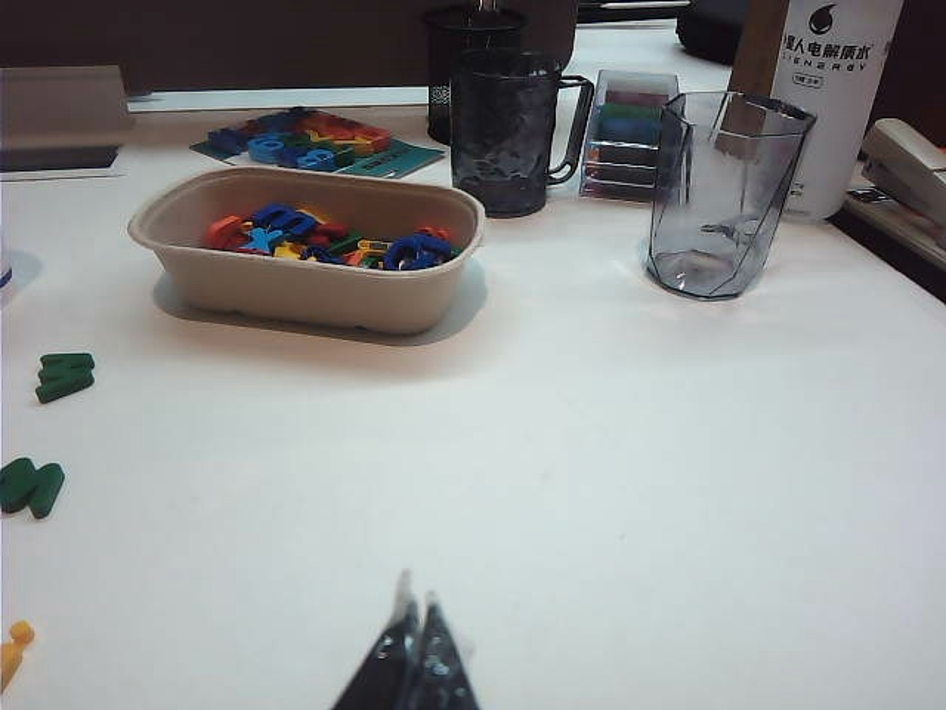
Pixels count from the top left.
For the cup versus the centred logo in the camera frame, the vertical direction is down.
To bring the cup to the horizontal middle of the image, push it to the left.
